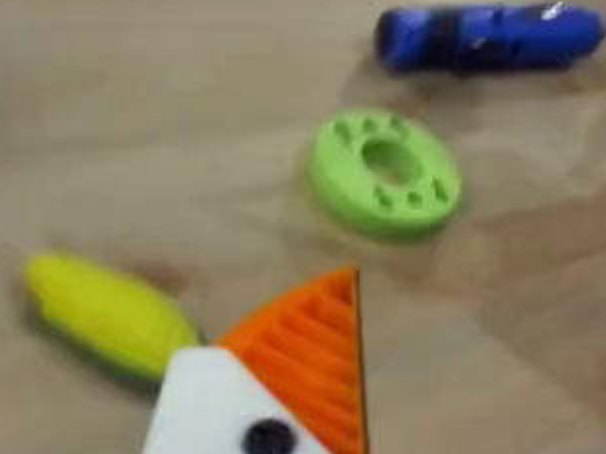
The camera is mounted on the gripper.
estimated width of the blue screwdriver (mm):
49
camera-nearest of the blue screwdriver and the yellow-green vegetable:
yellow-green vegetable
